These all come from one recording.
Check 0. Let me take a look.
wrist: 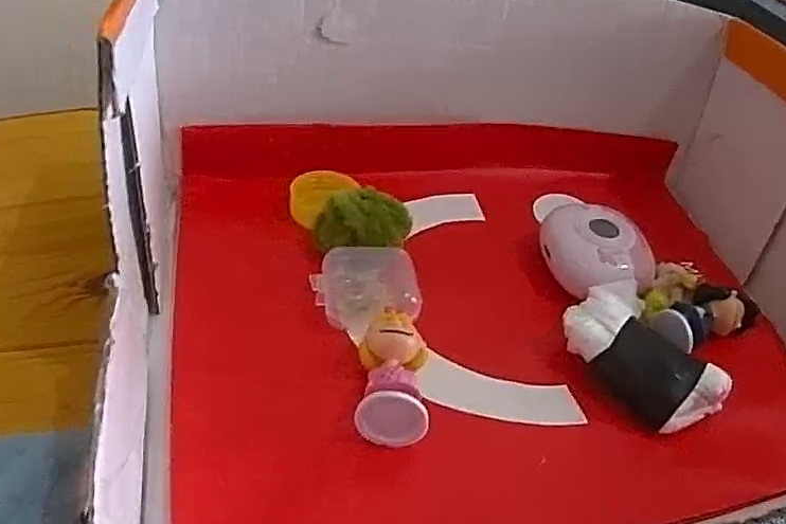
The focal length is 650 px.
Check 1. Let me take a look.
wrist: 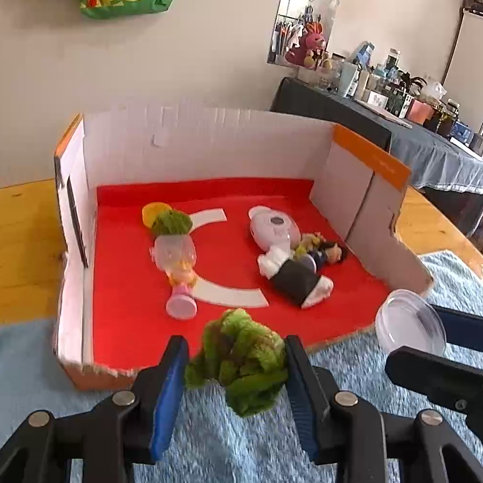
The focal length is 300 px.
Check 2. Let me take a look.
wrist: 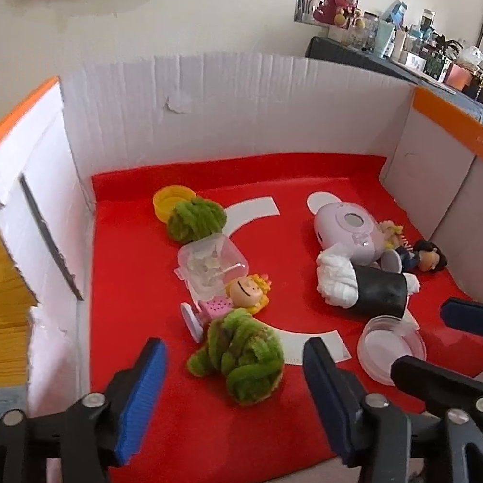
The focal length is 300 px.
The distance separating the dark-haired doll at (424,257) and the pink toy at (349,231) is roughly 6 cm.
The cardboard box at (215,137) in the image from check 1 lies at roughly 28 cm from the camera.
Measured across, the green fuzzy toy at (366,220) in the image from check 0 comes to 4 cm.
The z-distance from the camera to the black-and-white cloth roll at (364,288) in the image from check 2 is 16 cm.
